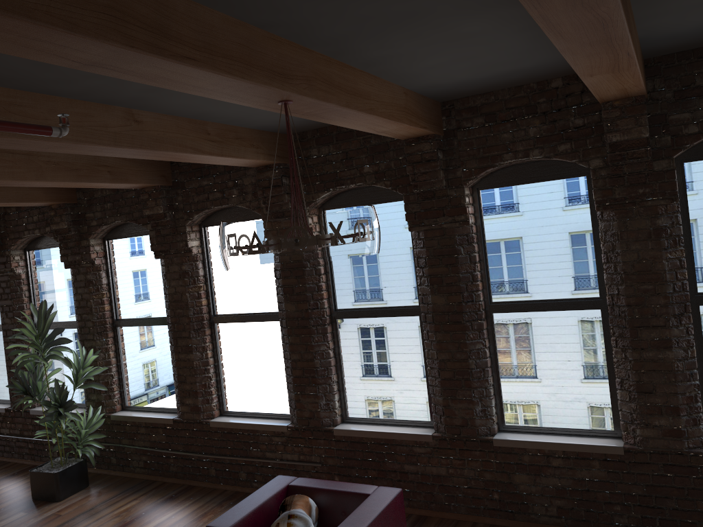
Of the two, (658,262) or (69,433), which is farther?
(69,433)

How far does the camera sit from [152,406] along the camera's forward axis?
6834mm

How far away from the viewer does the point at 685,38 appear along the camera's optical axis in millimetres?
3718

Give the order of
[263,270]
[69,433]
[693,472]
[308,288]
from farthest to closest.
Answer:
[69,433] > [263,270] > [308,288] > [693,472]

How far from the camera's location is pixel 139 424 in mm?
6701

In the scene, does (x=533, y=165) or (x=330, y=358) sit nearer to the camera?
(x=533, y=165)

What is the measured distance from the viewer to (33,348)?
6318 mm

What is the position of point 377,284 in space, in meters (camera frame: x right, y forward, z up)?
(0.23, 5.46, -0.44)

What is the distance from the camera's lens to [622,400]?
4.43 metres

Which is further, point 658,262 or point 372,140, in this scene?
point 372,140

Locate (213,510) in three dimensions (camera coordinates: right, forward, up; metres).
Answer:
(-1.29, 5.69, -2.57)

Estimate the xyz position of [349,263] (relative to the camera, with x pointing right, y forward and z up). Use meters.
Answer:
(-0.02, 5.58, -0.26)

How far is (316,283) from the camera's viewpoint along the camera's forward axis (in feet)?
18.3

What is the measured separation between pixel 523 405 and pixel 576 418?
0.40 m

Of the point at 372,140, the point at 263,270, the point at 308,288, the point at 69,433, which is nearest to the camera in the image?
the point at 372,140

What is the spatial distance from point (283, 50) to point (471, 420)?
337cm

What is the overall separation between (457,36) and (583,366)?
110 inches

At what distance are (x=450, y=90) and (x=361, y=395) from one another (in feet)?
9.31

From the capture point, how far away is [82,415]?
7150 millimetres

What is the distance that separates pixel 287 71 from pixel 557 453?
3.50 metres

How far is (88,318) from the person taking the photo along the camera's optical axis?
700cm

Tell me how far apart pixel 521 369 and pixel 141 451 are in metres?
4.32

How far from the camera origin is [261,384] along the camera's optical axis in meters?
6.10
